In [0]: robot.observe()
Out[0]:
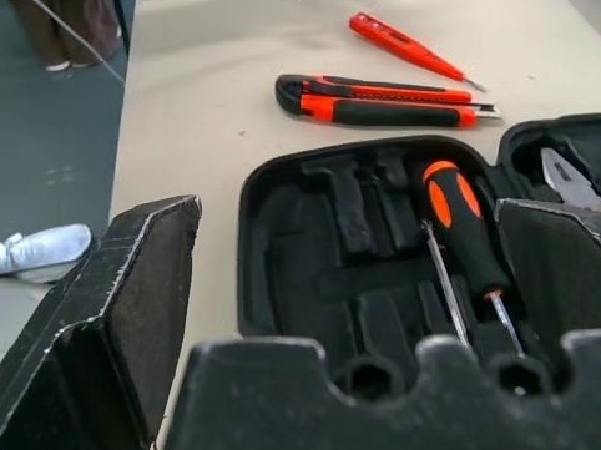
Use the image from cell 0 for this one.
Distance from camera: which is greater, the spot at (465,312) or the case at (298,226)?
case at (298,226)

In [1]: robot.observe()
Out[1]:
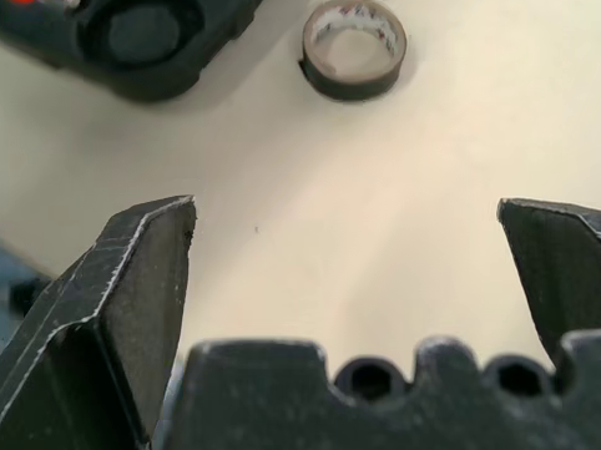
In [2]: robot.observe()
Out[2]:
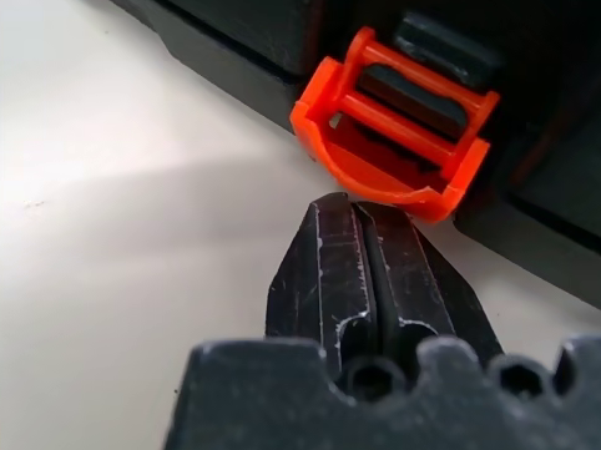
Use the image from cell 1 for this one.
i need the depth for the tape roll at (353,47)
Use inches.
9.4

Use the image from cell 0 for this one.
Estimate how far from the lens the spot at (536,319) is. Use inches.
3.4

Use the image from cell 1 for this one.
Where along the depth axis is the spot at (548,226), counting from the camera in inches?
3.3

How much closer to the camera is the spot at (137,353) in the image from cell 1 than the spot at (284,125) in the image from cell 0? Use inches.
10.6

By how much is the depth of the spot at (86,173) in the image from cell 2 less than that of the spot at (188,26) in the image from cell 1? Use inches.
4.5

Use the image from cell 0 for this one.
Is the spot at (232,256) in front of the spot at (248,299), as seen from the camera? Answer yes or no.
No

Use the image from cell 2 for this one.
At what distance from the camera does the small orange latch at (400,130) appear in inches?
2.9

